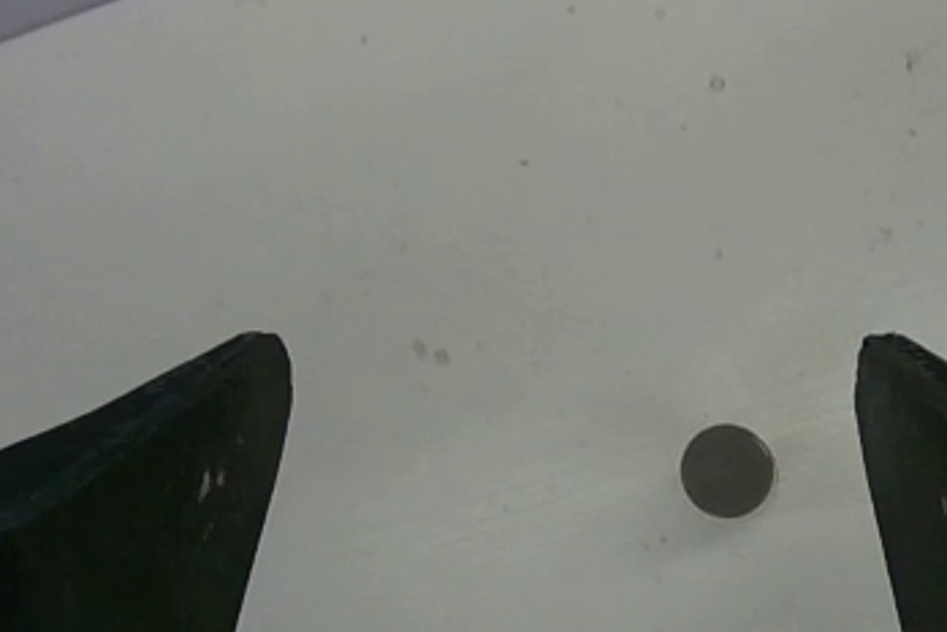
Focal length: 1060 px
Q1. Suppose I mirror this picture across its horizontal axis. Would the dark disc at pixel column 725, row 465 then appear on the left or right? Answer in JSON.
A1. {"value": "right"}

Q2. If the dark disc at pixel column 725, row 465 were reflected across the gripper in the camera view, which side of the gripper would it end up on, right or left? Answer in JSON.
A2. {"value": "left"}

